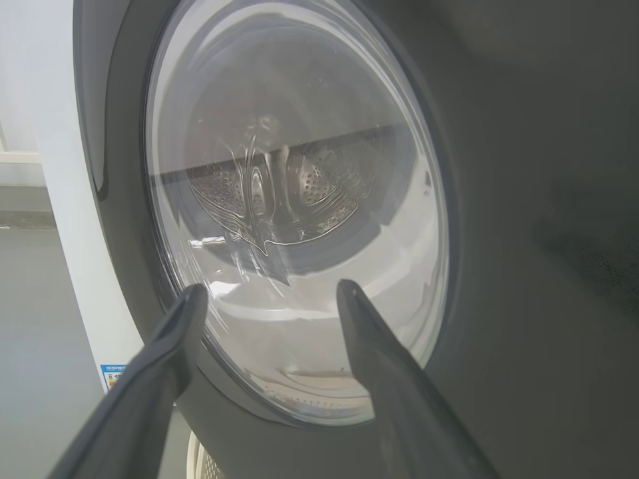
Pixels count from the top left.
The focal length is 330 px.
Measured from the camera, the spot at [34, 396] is 0.54 metres away.
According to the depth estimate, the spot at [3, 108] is 0.86 metres from the camera.
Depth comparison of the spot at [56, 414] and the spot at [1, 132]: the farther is the spot at [1, 132].
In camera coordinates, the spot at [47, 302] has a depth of 0.74 metres.
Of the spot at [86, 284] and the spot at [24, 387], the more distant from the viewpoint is the spot at [24, 387].
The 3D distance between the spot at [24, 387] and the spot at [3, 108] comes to 0.84 metres.
